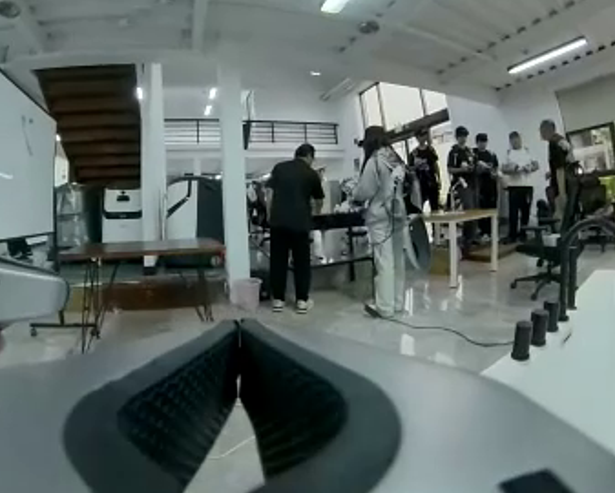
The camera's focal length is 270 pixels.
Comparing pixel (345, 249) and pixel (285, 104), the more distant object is pixel (285, 104).
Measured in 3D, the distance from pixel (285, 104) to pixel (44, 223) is 5.75 m.
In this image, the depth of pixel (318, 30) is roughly 2.56 m.
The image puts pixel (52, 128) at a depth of 1.35 m.
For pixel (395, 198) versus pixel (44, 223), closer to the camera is pixel (44, 223).
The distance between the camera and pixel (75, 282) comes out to 2.19 m.
